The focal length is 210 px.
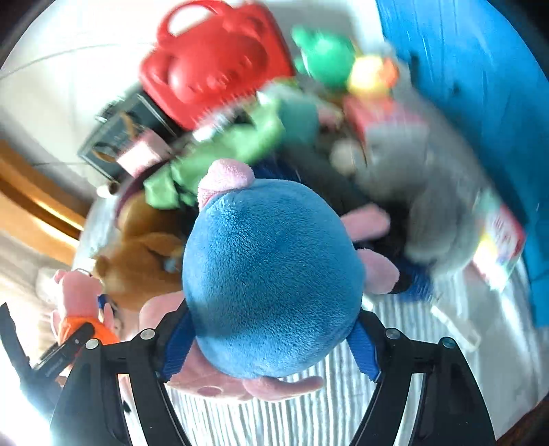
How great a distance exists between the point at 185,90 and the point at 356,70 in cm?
30.5

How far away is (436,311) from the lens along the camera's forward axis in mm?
155

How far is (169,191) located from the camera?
0.714ft

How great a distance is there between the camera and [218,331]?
0.09 metres

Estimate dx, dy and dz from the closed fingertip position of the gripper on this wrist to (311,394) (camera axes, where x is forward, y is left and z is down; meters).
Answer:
(0.042, -0.041, 0.130)

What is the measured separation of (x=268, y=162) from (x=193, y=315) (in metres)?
0.15

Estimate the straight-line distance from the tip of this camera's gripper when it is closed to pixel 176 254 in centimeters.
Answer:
13.2

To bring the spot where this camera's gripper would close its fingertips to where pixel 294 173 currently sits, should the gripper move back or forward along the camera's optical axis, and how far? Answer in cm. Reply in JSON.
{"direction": "forward", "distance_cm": 5.4}

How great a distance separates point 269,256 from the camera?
0.08 metres

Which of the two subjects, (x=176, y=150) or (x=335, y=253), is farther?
(x=176, y=150)

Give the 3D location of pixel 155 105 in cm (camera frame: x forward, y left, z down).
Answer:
(35.7, 25.7, -28.8)

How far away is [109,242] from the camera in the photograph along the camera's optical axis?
15.92 inches

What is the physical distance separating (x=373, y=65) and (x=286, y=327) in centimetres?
34.3

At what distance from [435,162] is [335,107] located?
0.628ft

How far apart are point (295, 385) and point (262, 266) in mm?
72

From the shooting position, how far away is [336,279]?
0.264 ft

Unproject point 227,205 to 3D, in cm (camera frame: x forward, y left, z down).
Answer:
(8.3, 1.7, -1.1)

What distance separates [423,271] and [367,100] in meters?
0.23

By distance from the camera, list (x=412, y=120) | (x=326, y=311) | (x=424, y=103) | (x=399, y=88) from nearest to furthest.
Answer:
(x=326, y=311) < (x=412, y=120) < (x=424, y=103) < (x=399, y=88)

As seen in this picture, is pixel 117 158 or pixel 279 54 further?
pixel 117 158

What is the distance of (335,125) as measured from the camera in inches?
10.09

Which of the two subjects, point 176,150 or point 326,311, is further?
point 176,150

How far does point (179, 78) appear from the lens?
0.940 feet

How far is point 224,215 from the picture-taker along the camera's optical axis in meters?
0.08

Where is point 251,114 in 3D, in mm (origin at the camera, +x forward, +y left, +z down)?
(230, 23, -147)

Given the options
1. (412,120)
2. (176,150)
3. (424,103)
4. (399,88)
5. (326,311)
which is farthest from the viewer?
(176,150)

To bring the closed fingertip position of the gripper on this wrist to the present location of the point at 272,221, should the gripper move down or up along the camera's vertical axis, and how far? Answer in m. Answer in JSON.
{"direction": "up", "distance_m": 0.041}
